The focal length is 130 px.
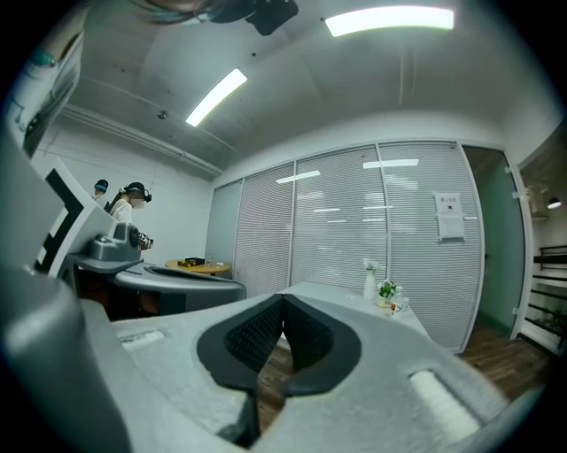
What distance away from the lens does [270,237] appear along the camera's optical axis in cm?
193.9

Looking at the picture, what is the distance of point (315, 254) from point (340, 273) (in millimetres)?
364

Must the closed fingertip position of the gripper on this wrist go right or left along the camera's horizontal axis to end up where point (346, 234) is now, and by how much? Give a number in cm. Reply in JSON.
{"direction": "right", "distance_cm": 71.2}

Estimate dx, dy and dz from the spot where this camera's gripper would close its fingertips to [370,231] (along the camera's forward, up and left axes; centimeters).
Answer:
(117.3, -0.2, -93.6)

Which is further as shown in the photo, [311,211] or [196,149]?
[196,149]

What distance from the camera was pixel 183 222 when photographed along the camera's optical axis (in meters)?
2.56

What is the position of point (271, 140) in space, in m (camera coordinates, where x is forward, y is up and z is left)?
(2.329, 1.680, 0.240)

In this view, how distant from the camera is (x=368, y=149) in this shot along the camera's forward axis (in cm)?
139.4

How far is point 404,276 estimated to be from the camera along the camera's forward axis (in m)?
1.01

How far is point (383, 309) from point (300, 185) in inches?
65.90

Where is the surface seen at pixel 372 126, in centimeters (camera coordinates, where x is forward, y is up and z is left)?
(137.3, 138.0, -121.7)

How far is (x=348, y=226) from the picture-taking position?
55.63 inches

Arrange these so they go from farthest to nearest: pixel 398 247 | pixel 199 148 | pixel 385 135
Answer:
pixel 199 148 → pixel 385 135 → pixel 398 247

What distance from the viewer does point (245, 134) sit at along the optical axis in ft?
8.87

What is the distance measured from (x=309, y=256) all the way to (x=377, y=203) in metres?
1.00

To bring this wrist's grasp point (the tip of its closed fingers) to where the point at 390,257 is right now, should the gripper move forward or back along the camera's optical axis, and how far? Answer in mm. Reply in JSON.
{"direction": "forward", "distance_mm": 1002}

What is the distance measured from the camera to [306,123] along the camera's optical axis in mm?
1960

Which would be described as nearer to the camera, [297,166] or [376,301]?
[376,301]

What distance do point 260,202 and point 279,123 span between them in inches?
67.68

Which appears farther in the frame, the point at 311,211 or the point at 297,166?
the point at 297,166

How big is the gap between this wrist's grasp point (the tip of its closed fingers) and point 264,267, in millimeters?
1905

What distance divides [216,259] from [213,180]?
2.11 metres

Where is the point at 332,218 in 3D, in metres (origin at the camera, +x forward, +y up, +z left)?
(1.523, 0.086, -0.577)

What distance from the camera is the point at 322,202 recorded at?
1.62 m

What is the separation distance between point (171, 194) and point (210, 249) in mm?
1517

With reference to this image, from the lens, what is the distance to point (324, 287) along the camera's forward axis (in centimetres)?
128.1

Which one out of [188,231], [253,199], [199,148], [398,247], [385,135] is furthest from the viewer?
[199,148]
